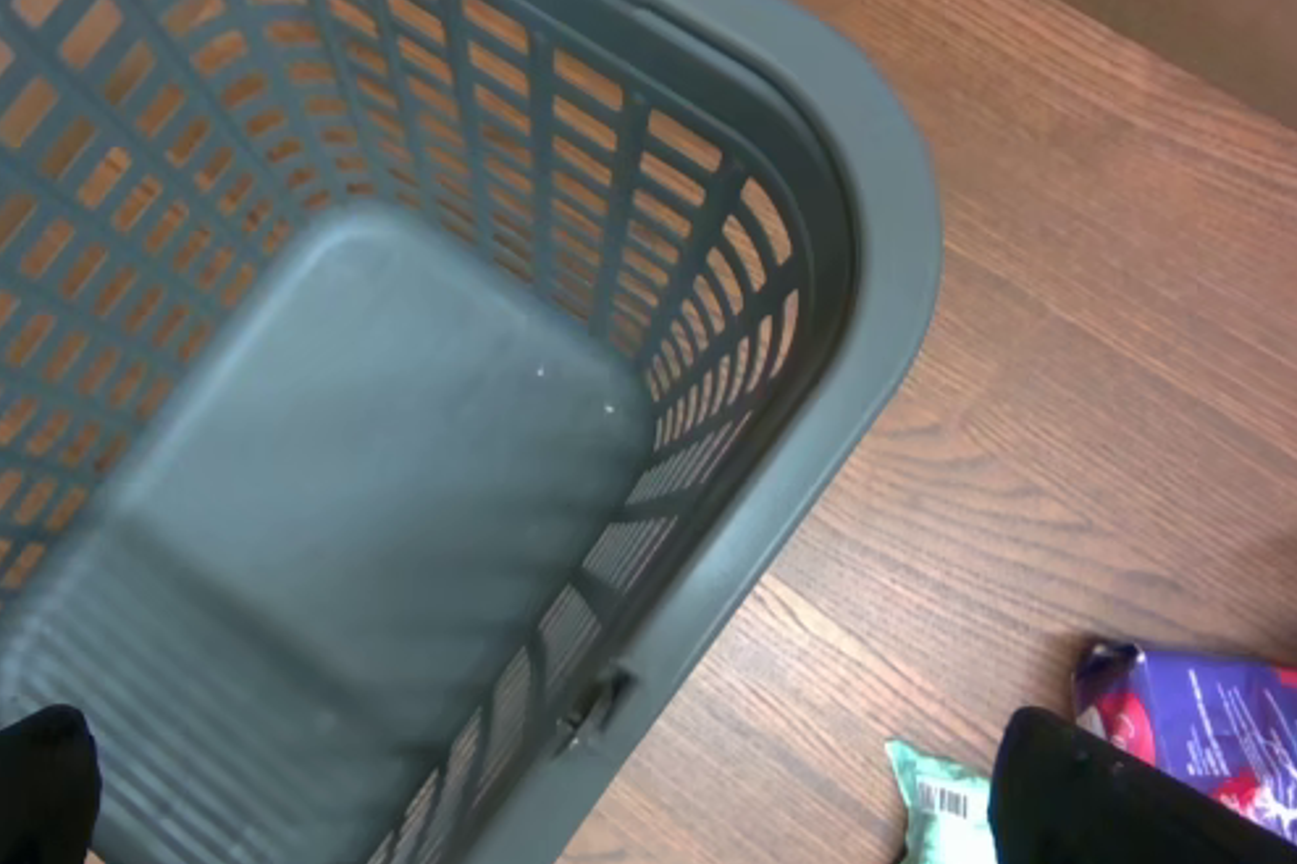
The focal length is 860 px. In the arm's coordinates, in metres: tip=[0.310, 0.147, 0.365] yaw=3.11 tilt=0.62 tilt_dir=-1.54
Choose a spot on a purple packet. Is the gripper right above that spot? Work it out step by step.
Purple packet: at (1245, 726)
Where the gripper would land: (554, 628)
Gap right in the image ~ 0.311 m
Gap up in the image ~ -0.039 m
Image right, in the arm's axes = (cos(yaw), sin(yaw)) = (cos(3.11), sin(3.11)) = (-1.000, 0.032)
Image up, in the arm's axes = (-sin(yaw), cos(yaw)) = (-0.032, -1.000)
Move = gap right * image right + gap up * image up = 0.311 * (-1.000, 0.032) + (-0.039) * (-0.032, -1.000) = (-0.310, 0.049) m
Goal = tip + move = (0.310, 0.147) + (-0.310, 0.049) = (0.000, 0.196) m
Length of the move = sqrt((-0.310)**2 + 0.049**2) = 0.314 m
Lined up (within 0.02 m)? 0.314 >= 0.02, so no
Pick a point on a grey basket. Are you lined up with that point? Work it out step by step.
Grey basket: at (544, 198)
Where the gripper would land: (554, 628)
Gap right in the image ~ -0.004 m
Gap up in the image ~ 0.178 m
Image right, in the arm's axes = (cos(yaw), sin(yaw)) = (cos(3.11), sin(3.11)) = (-1.000, 0.032)
Image up, in the arm's axes = (-sin(yaw), cos(yaw)) = (-0.032, -1.000)
Move = gap right * image right + gap up * image up = -0.004 * (-1.000, 0.032) + 0.178 * (-0.032, -1.000) = (-0.002, -0.178) m
Goal = tip + move = (0.310, 0.147) + (-0.002, -0.178) = (0.308, -0.031) m
Length of the move = sqrt((-0.002)**2 + (-0.178)**2) = 0.178 m
Lined up (within 0.02 m)? 0.178 >= 0.02, so no
